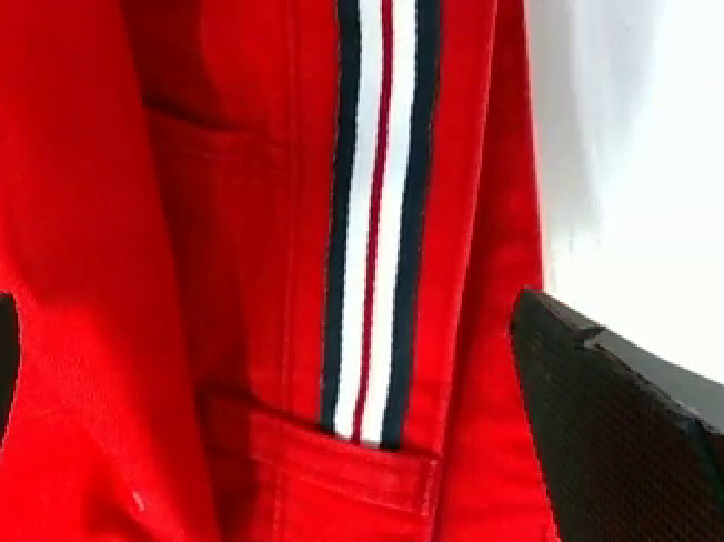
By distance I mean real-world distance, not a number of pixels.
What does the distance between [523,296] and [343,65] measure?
2.19 inches

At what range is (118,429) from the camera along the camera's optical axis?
0.177 meters

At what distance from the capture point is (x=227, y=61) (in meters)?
0.175

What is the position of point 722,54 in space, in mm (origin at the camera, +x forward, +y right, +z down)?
(192, 77, -47)

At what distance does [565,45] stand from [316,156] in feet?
0.207

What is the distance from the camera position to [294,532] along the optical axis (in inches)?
7.97

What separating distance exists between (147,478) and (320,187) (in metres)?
0.071

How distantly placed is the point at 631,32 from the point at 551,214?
0.044m

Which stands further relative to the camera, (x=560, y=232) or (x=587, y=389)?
(x=560, y=232)

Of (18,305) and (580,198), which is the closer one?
(18,305)

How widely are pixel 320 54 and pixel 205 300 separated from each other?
0.061 meters

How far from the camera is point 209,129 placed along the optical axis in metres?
0.181

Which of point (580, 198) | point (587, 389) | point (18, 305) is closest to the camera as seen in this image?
point (587, 389)

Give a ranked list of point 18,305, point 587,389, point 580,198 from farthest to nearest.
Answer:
point 580,198
point 18,305
point 587,389

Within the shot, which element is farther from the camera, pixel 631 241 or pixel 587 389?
pixel 631 241

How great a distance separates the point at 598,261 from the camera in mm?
210

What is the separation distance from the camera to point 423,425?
190 millimetres

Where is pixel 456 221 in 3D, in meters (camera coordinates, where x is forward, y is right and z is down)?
(0.172, 0.018, -0.010)

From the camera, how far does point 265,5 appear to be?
16.7cm

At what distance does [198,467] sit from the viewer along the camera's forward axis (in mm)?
188

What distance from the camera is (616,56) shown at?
19.4 centimetres

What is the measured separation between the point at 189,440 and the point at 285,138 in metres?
0.067

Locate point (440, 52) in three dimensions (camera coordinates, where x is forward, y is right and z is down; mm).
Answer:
(161, 15, -41)
